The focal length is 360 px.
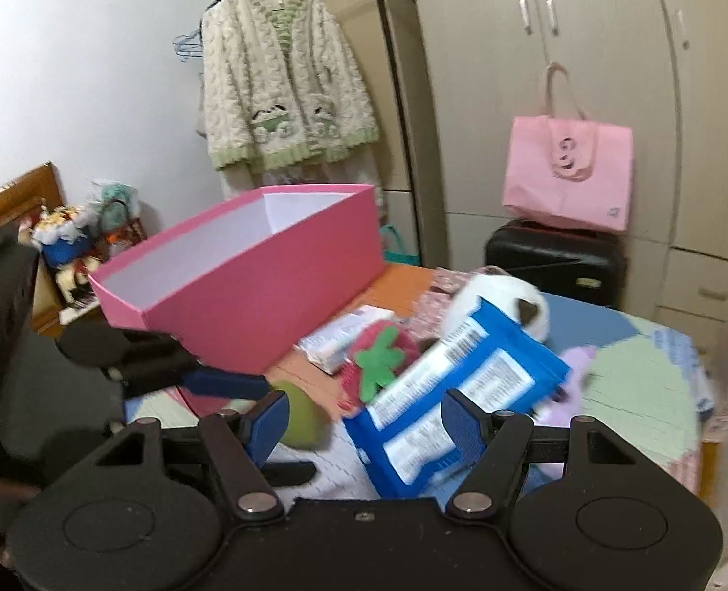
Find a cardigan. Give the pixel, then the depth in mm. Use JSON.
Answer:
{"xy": [281, 78], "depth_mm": 926}

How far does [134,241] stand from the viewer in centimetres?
112.7

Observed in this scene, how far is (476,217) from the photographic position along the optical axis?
1.049 metres

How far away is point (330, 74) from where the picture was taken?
1031 mm

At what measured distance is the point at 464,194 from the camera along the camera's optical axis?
1038 millimetres

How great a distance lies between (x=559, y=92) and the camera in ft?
2.362

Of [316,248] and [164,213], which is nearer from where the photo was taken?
[316,248]

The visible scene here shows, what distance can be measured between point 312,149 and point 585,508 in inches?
44.22

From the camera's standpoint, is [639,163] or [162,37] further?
[162,37]

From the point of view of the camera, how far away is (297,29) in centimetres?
91.5

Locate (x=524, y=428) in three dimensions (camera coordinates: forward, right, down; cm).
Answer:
(8.7, 4.4, 3.5)

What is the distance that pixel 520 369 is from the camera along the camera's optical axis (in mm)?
178

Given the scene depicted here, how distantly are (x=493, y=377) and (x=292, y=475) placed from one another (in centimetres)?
11.8

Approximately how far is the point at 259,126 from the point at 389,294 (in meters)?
0.803

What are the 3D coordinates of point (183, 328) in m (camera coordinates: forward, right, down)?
(0.238, -0.130, 0.023)

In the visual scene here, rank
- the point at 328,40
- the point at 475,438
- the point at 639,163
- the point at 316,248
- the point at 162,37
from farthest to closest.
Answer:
1. the point at 162,37
2. the point at 328,40
3. the point at 639,163
4. the point at 316,248
5. the point at 475,438

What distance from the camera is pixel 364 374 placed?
24.2 cm

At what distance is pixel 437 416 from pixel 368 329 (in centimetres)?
8.4
